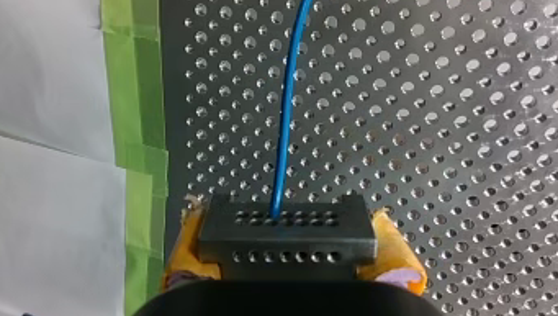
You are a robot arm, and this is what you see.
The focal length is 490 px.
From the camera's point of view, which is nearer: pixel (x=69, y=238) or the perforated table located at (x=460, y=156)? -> the perforated table located at (x=460, y=156)
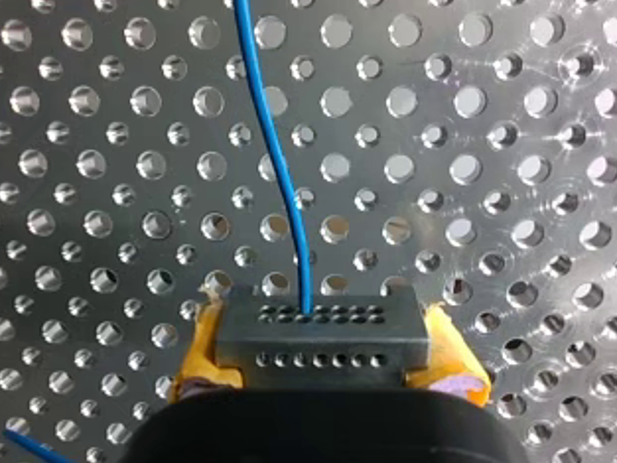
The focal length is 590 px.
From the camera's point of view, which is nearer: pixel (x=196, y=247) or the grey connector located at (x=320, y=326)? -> the grey connector located at (x=320, y=326)
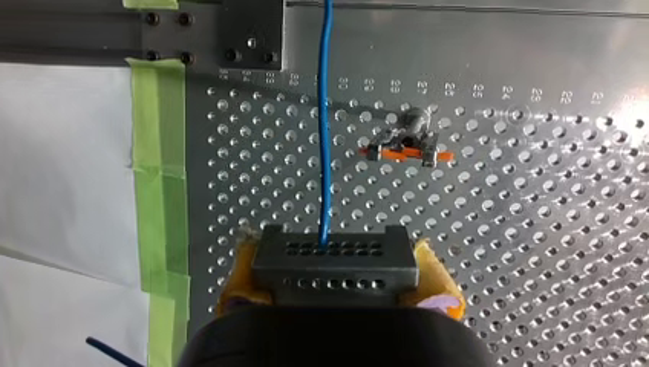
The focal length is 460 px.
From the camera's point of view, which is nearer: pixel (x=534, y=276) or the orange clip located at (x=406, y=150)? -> the orange clip located at (x=406, y=150)
